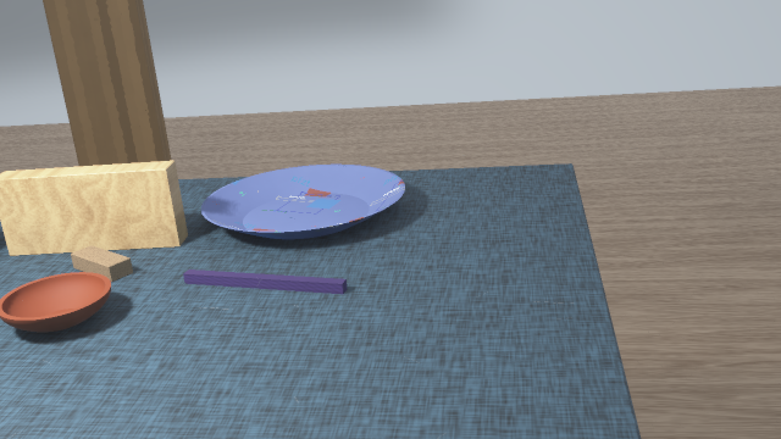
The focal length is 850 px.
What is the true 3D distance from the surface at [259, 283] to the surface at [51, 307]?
Approx. 17.8 centimetres
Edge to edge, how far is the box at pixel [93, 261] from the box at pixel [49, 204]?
Approx. 2.3 centimetres
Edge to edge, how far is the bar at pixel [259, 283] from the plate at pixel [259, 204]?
Approx. 5.9 centimetres
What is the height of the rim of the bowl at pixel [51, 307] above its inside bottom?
Approx. 2.2 centimetres
